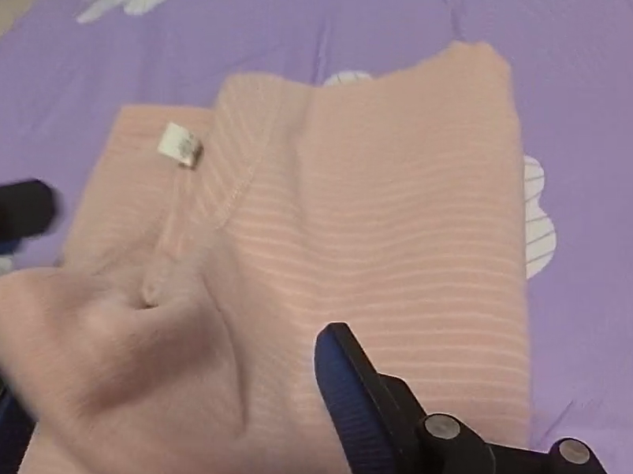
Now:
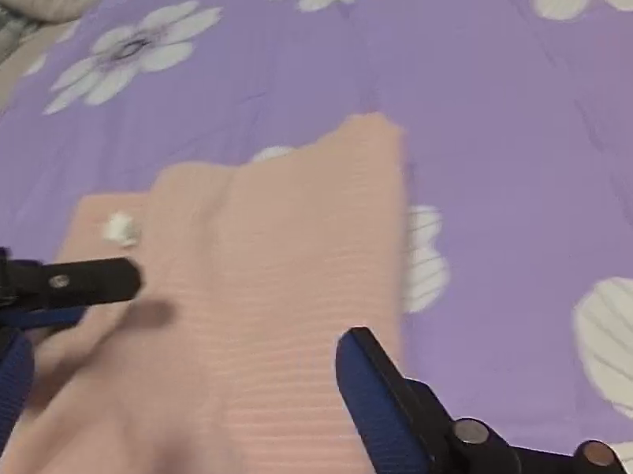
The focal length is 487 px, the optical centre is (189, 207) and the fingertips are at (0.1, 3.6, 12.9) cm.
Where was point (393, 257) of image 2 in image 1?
[515, 210]
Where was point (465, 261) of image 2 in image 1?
[572, 228]
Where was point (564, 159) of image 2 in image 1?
out of view
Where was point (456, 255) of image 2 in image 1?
[562, 219]
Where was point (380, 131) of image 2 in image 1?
[489, 64]
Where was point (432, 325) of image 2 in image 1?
[546, 294]
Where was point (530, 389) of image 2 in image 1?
out of view
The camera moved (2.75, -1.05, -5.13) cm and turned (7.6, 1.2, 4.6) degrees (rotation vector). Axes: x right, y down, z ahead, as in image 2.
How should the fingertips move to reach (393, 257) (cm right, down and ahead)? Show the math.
Same point in image 1: (515, 210)
Lens distortion: too large to triangulate
Depth ≈ 21.9 cm
Right of the camera ≈ 9.8 cm
Down from the camera ≈ 2.4 cm
From the fingertips = (right, down, depth) − fingertips = (9.8, 2.4, 21.9) − (0.1, 3.6, 12.9) = (9.7, -1.2, 9.0) cm
Between the fingers? no
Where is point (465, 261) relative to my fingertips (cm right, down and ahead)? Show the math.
Same point in image 1: (572, 228)
Lens distortion: too large to triangulate
Depth ≈ 21.9 cm
Right of the camera ≈ 14.1 cm
Down from the camera ≈ 2.8 cm
From the fingertips = (right, down, depth) − fingertips = (14.1, 2.8, 21.9) − (0.1, 3.6, 12.9) = (14.0, -0.8, 9.0) cm
Between the fingers? no
